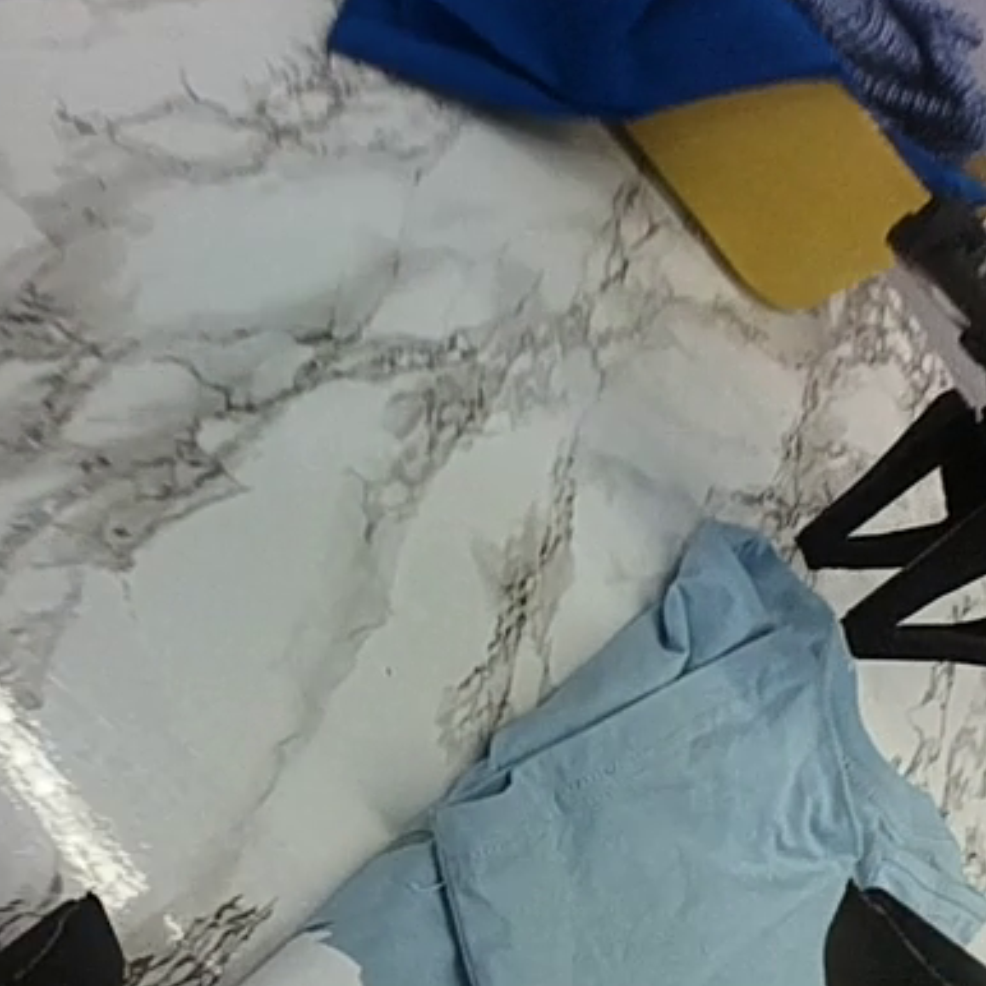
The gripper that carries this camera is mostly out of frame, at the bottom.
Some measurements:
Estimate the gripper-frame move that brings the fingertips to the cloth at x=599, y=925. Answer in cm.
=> right: 3.9, down: 12.7, forward: 10.3
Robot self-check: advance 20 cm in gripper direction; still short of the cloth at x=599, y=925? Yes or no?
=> no
